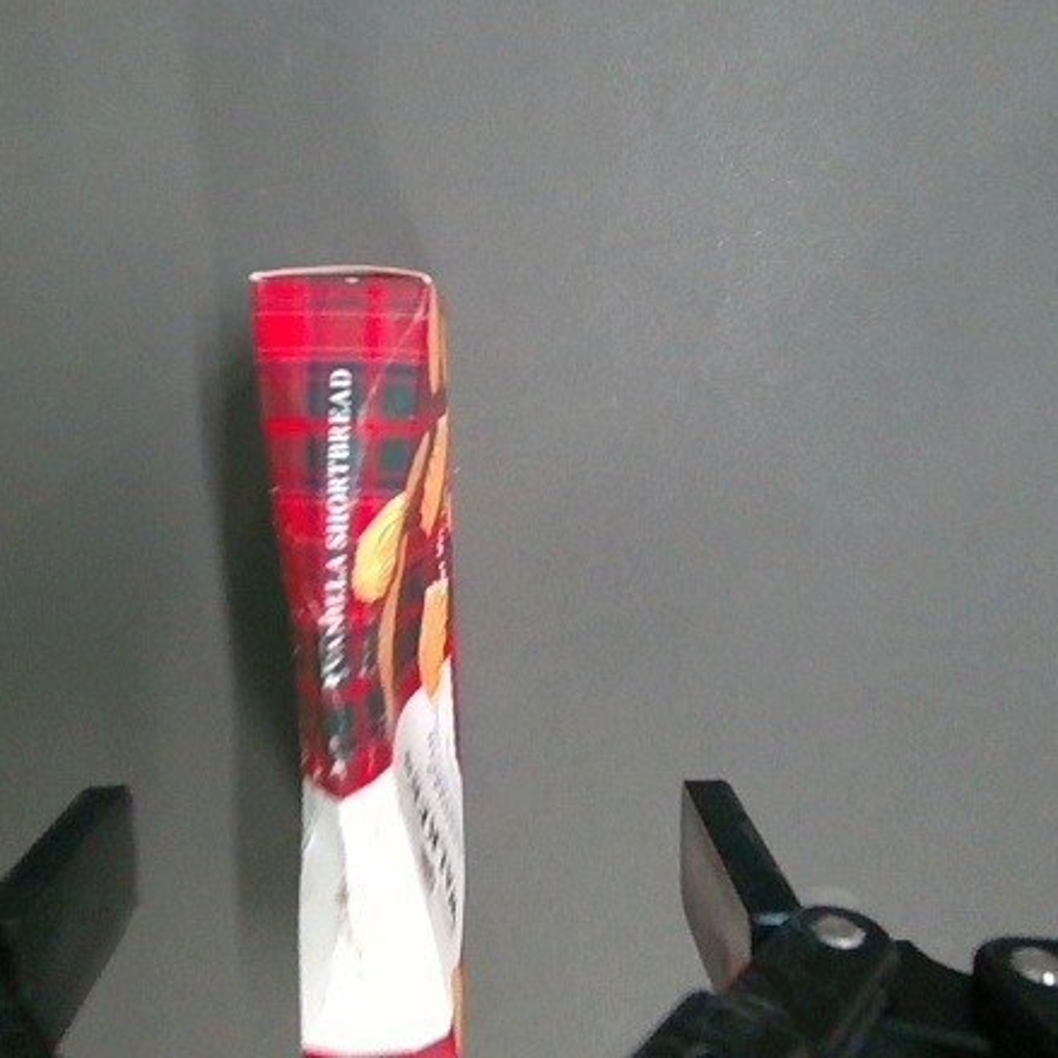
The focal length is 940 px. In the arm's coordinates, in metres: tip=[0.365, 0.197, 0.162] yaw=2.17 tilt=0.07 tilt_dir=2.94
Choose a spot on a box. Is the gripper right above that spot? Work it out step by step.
Box: pixel (379, 673)
Where the gripper would land: (406, 627)
Error right in the picture ≈ -0.007 m
Error up in the picture ≈ -0.003 m
Picture right, in the arm's axes = (cos(yaw), sin(yaw)) = (cos(2.17), sin(2.17)) = (-0.564, 0.826)
Picture up, in the arm's axes = (-sin(yaw), cos(yaw)) = (-0.826, -0.564)
Move = error right × picture right + error up × picture up = -0.007 × (-0.564, 0.826) + (-0.003) × (-0.826, -0.564) = (0.006, -0.004) m
New position = tip + move = (0.365, 0.197) + (0.006, -0.004) = (0.371, 0.193) m
Length of the move = √(0.006² + (-0.004)²) = 0.007 m
Lined up (within 0.02 m)? 0.007 < 0.02, so yes
